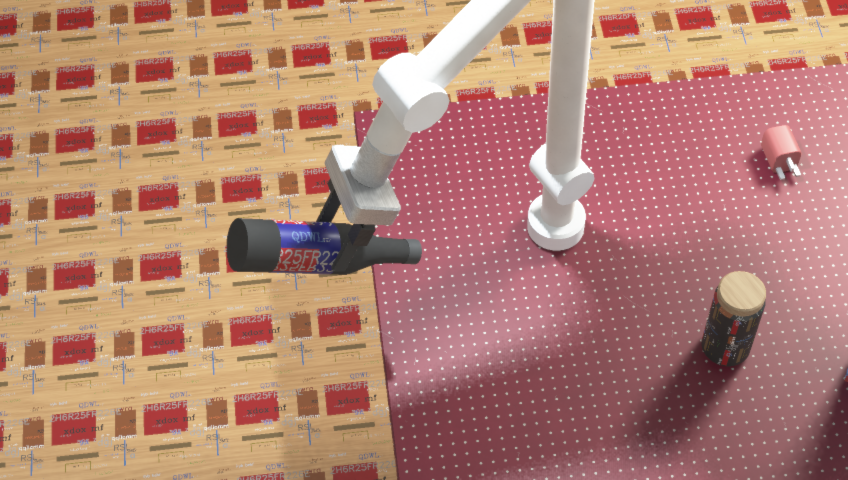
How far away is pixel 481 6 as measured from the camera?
1.638 meters

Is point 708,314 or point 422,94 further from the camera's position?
point 708,314

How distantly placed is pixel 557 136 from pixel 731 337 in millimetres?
324

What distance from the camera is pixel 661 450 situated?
192.9 cm

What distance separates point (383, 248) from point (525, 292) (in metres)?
0.282

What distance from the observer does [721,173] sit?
216.2 cm

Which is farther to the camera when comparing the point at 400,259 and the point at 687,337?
the point at 687,337

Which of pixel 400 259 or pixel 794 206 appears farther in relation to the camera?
pixel 794 206

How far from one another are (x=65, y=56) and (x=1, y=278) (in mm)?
526

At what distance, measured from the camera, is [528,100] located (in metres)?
2.235

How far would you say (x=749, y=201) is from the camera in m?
2.135

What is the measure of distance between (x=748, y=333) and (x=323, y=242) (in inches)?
21.13

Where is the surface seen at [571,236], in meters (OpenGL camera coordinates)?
(0.193, 0.005, -2.069)

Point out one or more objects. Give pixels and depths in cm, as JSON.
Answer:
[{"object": "charger", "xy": [781, 150], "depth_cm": 212.9}, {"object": "bottle", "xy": [307, 247], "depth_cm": 178.1}]

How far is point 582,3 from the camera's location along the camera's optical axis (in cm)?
171.0

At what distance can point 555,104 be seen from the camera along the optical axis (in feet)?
6.118

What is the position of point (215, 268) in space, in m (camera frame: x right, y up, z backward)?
(-0.377, -0.052, -2.866)

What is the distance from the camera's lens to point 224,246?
9.491 feet
